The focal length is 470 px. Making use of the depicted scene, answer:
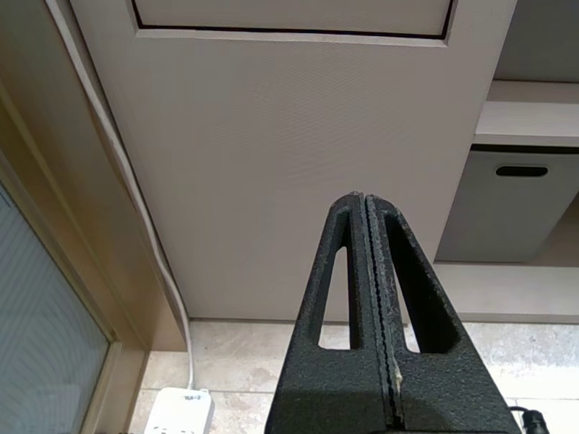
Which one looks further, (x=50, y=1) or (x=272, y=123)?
(x=272, y=123)

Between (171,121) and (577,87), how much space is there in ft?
1.73

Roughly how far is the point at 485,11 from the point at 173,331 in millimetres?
660

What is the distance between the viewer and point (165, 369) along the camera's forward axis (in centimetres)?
85.5

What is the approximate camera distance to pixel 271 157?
55.9cm

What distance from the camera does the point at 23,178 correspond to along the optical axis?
19.99 inches

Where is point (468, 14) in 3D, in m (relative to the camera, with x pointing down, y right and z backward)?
(-0.186, 0.164, -0.424)

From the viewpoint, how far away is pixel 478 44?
444mm

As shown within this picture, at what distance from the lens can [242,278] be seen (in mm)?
751

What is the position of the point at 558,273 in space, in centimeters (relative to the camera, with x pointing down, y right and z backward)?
(11.1, 53.0, -88.7)

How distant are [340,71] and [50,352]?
486 millimetres

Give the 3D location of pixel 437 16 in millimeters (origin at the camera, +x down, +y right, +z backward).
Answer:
(-187, 139, -435)

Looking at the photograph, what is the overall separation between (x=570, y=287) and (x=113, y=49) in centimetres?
86.6

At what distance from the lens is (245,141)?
54.5 cm

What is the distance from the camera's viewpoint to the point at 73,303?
2.109ft

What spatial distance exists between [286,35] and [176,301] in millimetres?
444

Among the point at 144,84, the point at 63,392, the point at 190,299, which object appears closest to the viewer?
the point at 144,84

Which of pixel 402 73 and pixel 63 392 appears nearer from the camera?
pixel 402 73

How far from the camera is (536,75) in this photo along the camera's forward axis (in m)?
0.59

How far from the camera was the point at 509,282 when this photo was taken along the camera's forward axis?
881 millimetres

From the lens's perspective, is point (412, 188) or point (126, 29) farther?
point (412, 188)

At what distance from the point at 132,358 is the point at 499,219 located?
0.66 meters

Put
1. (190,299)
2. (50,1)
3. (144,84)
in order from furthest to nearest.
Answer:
(190,299)
(144,84)
(50,1)
